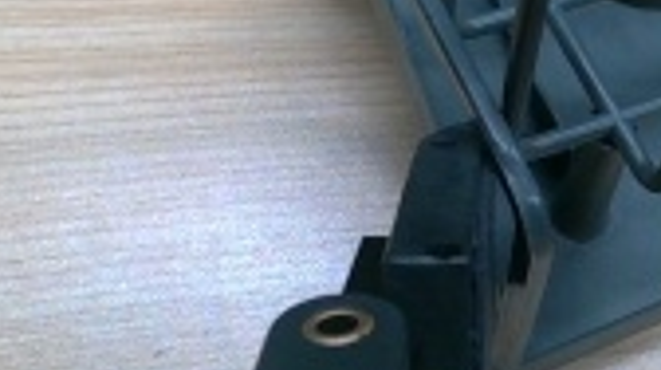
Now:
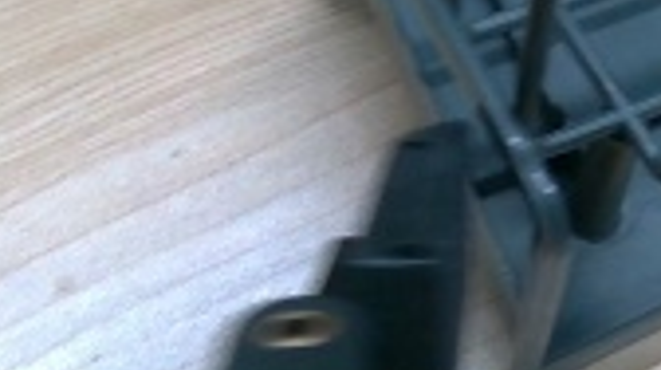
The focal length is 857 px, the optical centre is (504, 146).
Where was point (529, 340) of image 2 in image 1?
moved
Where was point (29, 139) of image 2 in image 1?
out of view
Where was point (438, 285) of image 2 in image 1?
on the gripper
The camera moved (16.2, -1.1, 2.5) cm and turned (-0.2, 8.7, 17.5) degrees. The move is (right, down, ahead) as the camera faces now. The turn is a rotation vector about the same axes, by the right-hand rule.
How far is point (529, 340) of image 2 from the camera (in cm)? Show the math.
Same point in image 1: it moved, so can't triangulate
Estimated depth: about 10.3 cm
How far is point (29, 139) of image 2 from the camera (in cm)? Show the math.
Same point in image 1: out of view, so can't triangulate
Estimated depth: about 15.4 cm
